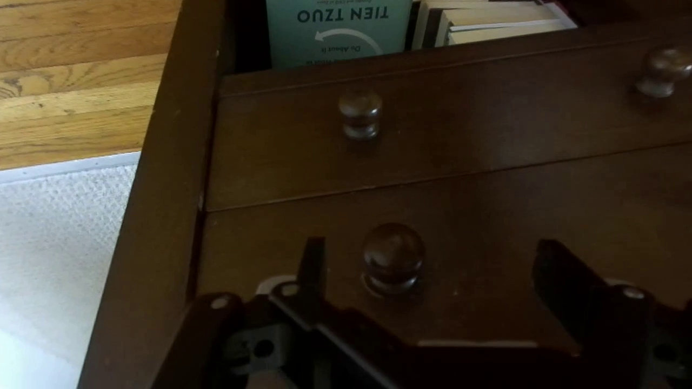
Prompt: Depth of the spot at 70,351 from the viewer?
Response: Roughly 63.0in.

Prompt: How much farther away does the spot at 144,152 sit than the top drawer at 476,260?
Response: Approximately 2.0in.

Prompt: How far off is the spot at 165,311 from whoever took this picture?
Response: That's 6.9in.

